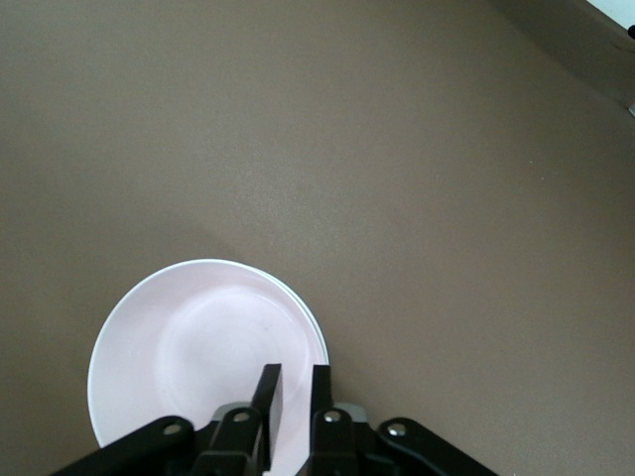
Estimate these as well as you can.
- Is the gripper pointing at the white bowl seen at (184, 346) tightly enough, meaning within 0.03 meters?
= No.
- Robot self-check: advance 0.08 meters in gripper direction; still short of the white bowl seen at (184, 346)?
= No.
